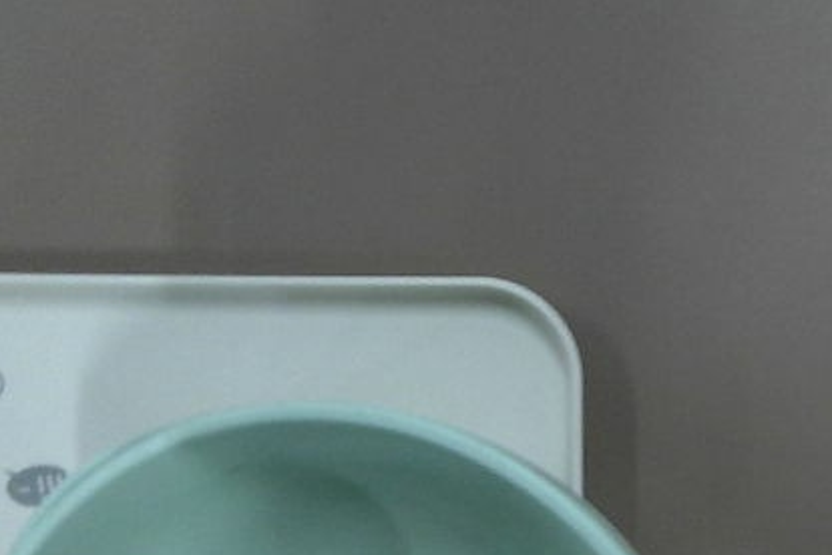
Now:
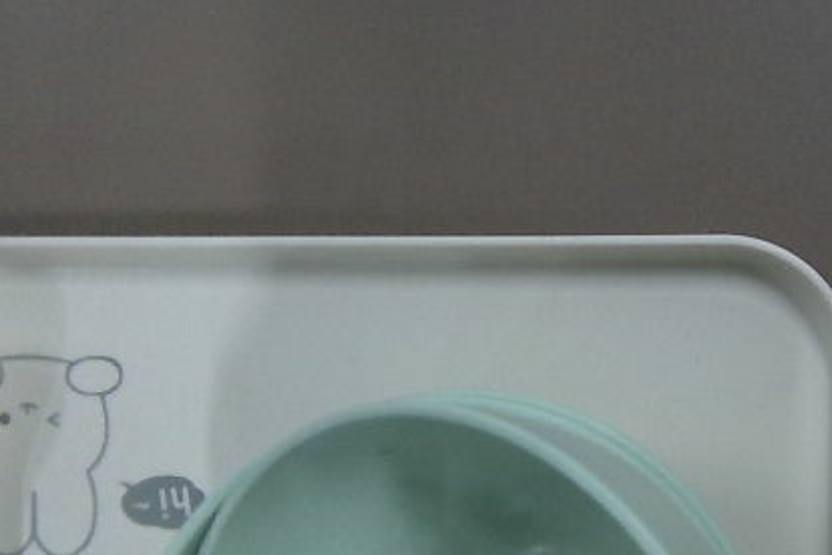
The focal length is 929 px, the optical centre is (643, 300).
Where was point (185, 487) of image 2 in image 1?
[59, 475]
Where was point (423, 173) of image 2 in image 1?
[247, 221]
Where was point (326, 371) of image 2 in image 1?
[172, 381]
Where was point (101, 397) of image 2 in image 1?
out of view
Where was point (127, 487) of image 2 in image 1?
[11, 475]
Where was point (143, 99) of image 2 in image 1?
[15, 155]
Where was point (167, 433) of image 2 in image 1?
[43, 431]
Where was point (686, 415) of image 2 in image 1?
[457, 416]
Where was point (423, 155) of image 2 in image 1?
[247, 206]
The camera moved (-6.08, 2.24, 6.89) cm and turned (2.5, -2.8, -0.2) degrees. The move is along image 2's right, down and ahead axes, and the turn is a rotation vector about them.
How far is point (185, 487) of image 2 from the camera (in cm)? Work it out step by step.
Same point in image 1: (59, 475)
Lens distortion: small
Corrected for the turn = (59, 475) rotated by (-2.5, 2.8, 0.2) degrees = (115, 510)
Disparity in x = 115 - 185 = -70 px
Pixels from centre = 115 - 643 = -528 px
Depth = (focal length * move right - pixels from centre * move ahead) / disparity = (929 * (-6.08) - (-528) * 6.89) / (-70) = (-5648.32 - (-3637.92)) / (-70) = -2010.4 / (-70) = 28.7 cm
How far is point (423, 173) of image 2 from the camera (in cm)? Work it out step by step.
Same point in image 1: (247, 221)
Lens distortion: small
Corrected for the turn = (247, 221) rotated by (-2.5, 2.8, 0.2) degrees = (301, 262)
Disparity in x = 301 - 423 = -122 px
Pixels from centre = 301 - 643 = -342 px
Depth = (focal length * move right - pixels from centre * move ahead) / disparity = (929 * (-6.08) - (-342) * 6.89) / (-122) = (-5648.32 - (-2356.38)) / (-122) = -3291.94 / (-122) = 27.0 cm
